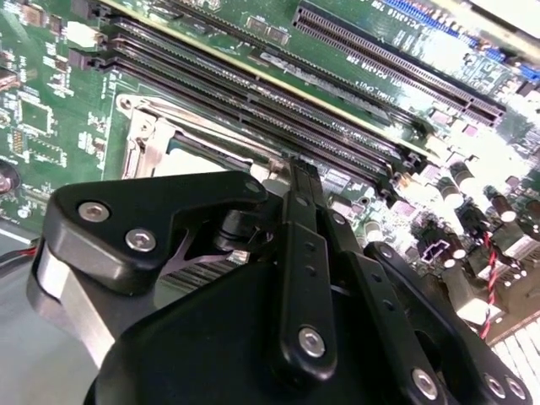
Looking at the cover at (155, 143) and pixel (407, 47), the camera sits closer to pixel (407, 47).
Pixel (215, 33) appears at a camera distance of 12.3 cm.
Comparing pixel (205, 132) and pixel (281, 368), the more distant object is pixel (205, 132).
Along the camera's viewing axis, pixel (150, 316) is 6.5 cm out.
From the look of it, pixel (132, 319) is 6.8 cm from the camera.
